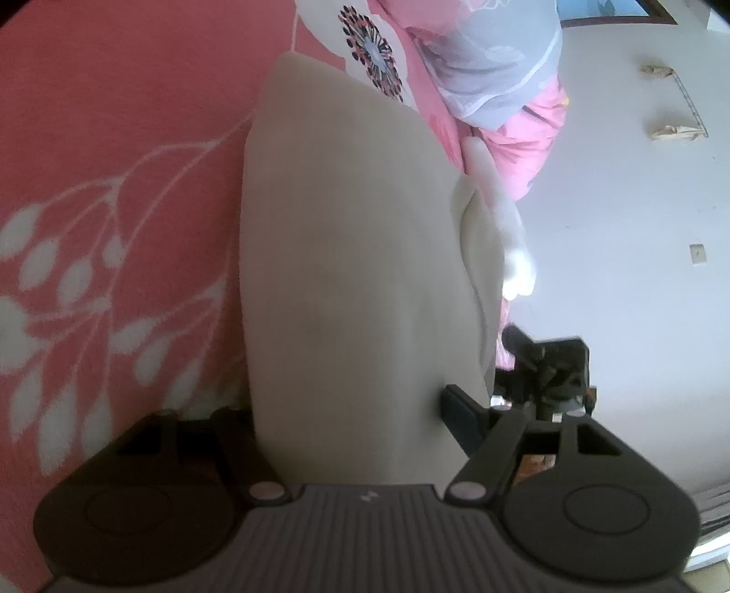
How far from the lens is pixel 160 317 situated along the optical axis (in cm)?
9.3

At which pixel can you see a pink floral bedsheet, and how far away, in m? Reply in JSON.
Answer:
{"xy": [113, 182], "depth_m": 0.080}

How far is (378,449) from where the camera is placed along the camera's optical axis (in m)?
0.102

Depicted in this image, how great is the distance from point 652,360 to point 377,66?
5.078ft

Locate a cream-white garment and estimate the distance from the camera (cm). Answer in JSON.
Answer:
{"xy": [346, 256], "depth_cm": 10.7}

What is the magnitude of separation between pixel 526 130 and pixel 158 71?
72.1 cm

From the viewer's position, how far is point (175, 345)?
0.096 metres

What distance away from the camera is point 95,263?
0.074 m

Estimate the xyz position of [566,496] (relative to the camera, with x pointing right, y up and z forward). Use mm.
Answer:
(40, -37, 52)

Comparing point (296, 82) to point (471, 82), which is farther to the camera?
point (471, 82)

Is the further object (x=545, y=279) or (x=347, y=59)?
(x=545, y=279)

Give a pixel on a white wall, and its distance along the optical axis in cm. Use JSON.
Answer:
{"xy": [638, 228], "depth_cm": 112.2}

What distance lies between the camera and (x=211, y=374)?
0.351ft

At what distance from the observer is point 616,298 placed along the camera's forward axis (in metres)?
1.191

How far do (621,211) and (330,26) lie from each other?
1.514m

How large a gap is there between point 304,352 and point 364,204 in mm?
54

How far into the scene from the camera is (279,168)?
0.351ft

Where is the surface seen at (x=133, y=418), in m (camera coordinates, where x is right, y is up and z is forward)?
(-0.069, -0.031, 0.079)

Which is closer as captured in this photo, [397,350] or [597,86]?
[397,350]

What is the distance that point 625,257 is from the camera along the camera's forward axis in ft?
3.818
